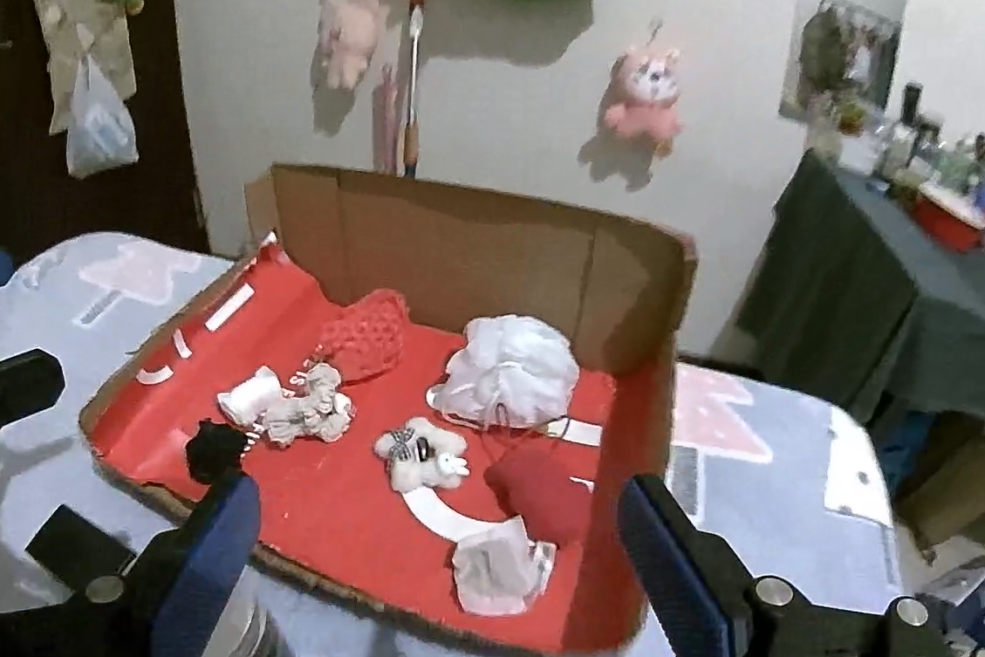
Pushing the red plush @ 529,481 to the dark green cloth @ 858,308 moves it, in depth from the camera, farther
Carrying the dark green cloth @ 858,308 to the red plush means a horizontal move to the left in the frame.
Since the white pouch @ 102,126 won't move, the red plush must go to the left in the image to meet it.
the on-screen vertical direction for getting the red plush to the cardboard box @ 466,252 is up
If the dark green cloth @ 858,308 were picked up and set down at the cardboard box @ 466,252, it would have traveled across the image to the left.
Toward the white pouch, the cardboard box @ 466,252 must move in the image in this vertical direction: up.
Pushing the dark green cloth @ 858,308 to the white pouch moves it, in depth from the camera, farther
